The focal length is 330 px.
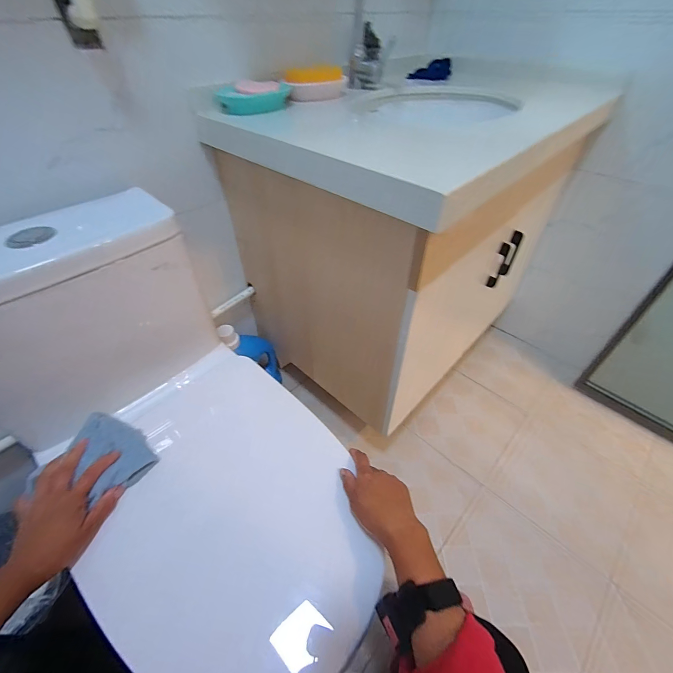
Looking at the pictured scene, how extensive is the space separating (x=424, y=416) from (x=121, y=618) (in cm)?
84.7

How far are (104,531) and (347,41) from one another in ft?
3.35

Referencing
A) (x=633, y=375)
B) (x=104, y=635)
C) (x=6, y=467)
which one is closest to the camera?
(x=104, y=635)

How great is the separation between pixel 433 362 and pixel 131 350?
67.2 cm

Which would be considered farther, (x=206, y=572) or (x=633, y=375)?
(x=633, y=375)

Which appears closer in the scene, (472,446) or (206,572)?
(206,572)

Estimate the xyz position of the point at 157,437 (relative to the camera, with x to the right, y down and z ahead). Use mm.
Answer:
(-277, 156, 509)

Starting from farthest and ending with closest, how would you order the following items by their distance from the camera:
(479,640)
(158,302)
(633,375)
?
(633,375) → (158,302) → (479,640)

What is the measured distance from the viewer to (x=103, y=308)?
500 mm

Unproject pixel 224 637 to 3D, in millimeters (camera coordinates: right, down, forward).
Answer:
(-133, 358, 392)

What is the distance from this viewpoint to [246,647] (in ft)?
1.26

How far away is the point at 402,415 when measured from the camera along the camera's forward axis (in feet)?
2.75

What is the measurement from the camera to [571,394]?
1077 millimetres

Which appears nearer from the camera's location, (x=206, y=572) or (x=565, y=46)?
(x=206, y=572)

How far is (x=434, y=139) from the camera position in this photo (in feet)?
3.13

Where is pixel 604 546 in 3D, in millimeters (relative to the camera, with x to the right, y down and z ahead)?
(647, 505, 794)

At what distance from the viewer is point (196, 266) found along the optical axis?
0.81m

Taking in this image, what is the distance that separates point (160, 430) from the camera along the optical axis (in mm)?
518

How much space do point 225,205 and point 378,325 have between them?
1.571ft

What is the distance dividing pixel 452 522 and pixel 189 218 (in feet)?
3.15

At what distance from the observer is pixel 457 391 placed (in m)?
1.11

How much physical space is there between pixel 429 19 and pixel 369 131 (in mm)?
381

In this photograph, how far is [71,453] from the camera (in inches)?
17.54
